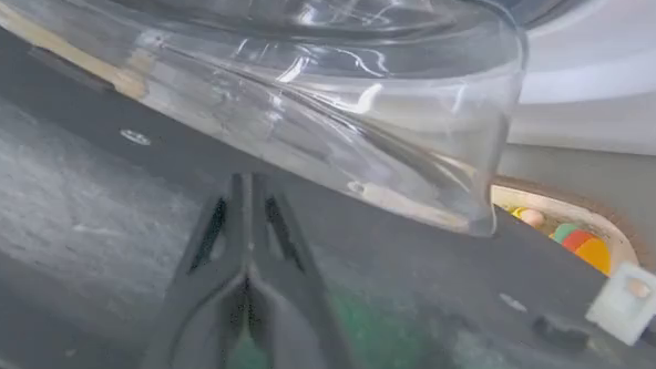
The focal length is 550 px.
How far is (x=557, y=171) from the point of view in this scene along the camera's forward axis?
654mm

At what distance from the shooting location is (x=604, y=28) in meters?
0.34

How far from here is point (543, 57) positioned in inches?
15.38

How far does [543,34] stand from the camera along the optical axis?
1.186ft

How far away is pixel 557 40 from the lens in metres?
0.36

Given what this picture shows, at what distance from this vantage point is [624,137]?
53.4cm

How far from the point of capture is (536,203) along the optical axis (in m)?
0.55

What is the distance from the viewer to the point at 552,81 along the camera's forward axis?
16.50 inches
